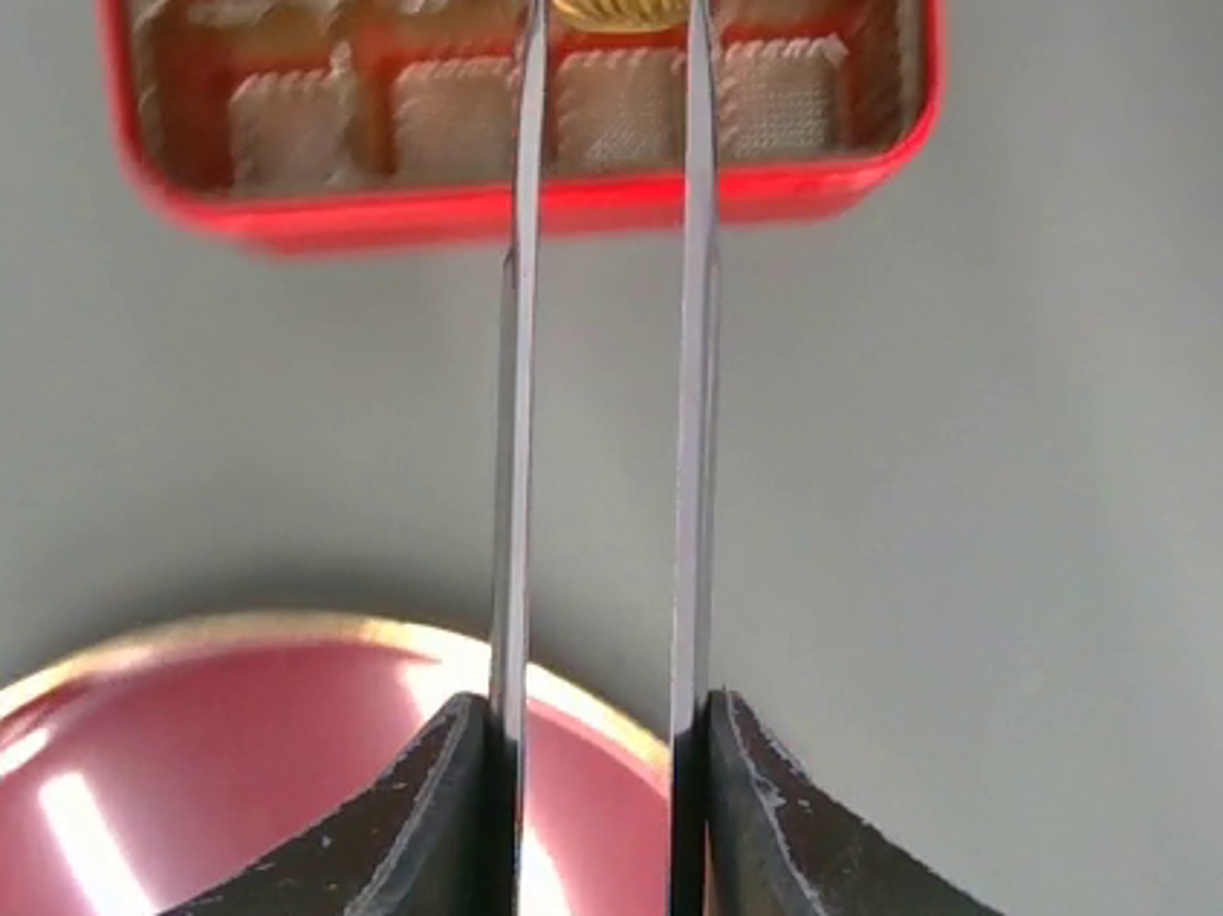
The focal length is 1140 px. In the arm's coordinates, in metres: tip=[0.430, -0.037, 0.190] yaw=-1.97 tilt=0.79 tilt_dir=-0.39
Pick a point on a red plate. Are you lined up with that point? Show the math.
Red plate: at (148, 764)
Where the gripper would land if lowered straight down: (611, 588)
Offset right in the image ≈ -0.132 m
Offset up in the image ≈ -0.052 m
Image right, in the arm's axes = (cos(yaw), sin(yaw)) = (cos(-1.97), sin(-1.97)) = (-0.389, -0.921)
Image up, in the arm's axes = (-sin(yaw), cos(yaw)) = (0.921, -0.389)
Move = offset right × image right + offset up × image up = -0.132 × (-0.389, -0.921) + (-0.052) × (0.921, -0.389) = (0.003, 0.142) m
New position = tip + move = (0.430, -0.037) + (0.003, 0.142) = (0.433, 0.105) m
Length of the move = √(0.003² + 0.142²) = 0.142 m
Lined up (within 0.02 m)? 0.142 ≥ 0.02, so no
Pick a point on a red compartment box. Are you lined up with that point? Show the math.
Red compartment box: at (310, 18)
Where the gripper would land if lowered straight down: (611, 588)
Offset right in the image ≈ -0.079 m
Offset up in the image ≈ 0.149 m
Image right, in the arm's axes = (cos(yaw), sin(yaw)) = (cos(-1.97), sin(-1.97)) = (-0.389, -0.921)
Image up, in the arm's axes = (-sin(yaw), cos(yaw)) = (0.921, -0.389)
Move = offset right × image right + offset up × image up = -0.079 × (-0.389, -0.921) + 0.149 × (0.921, -0.389) = (0.168, 0.015) m
New position = tip + move = (0.430, -0.037) + (0.168, 0.015) = (0.598, -0.022) m
Length of the move = √(0.168² + 0.015²) = 0.169 m
Lined up (within 0.02 m)? 0.169 ≥ 0.02, so no
